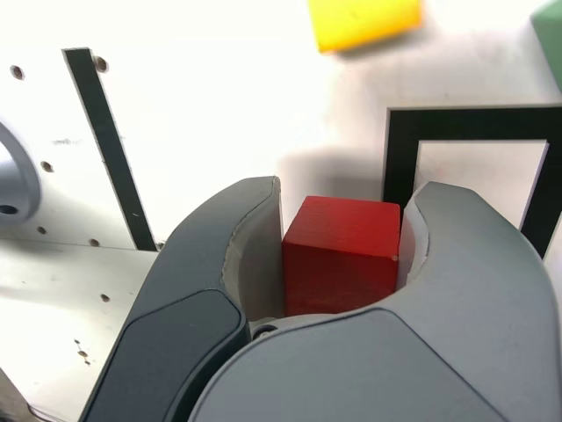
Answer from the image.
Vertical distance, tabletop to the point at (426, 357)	15.3 cm
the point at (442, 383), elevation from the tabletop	15.7 cm
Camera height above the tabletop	19.2 cm
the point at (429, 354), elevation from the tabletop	15.3 cm
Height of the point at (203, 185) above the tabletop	0.0 cm
